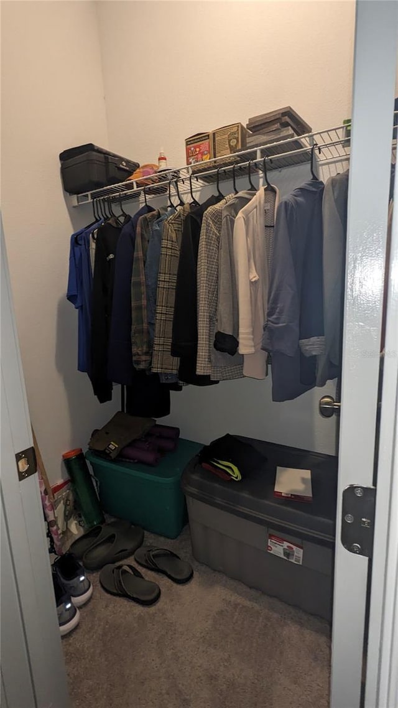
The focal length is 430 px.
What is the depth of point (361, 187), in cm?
63.9
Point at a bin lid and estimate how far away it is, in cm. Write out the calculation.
Position in the image: (262, 491)
Edge pixels: (181, 478), (336, 501)
Size in the image = sqrt((336 - 181)^2 + (501 - 478)^2) = 157 px
Physical size ≈ 57.5 cm
Distance = focal length * physical size / size in the image = 430 * 57.5 / 157 = 157.5 cm
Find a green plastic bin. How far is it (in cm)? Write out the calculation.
Position in the image: (147, 489)
Edge pixels: (98, 485), (183, 495)
Size in the image = sqrt((183 - 98)^2 + (495 - 485)^2) = 86 px
Physical size ≈ 38.8 cm
Distance = focal length * physical size / size in the image = 430 * 38.8 / 86 = 194.0 cm
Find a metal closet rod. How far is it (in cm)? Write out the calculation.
Position in the image: (220, 169)
Edge pixels: (95, 199), (347, 139)
Size in the image = sqrt((347 - 95)^2 + (199 - 139)^2) = 259 px
Physical size ≈ 105.8 cm
Distance = focal length * physical size / size in the image = 430 * 105.8 / 259 = 175.7 cm
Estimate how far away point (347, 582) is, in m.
0.708
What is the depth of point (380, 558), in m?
0.678
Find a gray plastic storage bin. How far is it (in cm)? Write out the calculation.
Position in the image: (266, 516)
Edge pixels: (189, 463), (331, 579)
Size in the image = sqrt((331 - 189)^2 + (579 - 463)^2) = 183 px
Physical size ≈ 67.2 cm
Distance = focal length * physical size / size in the image = 430 * 67.2 / 183 = 157.9 cm
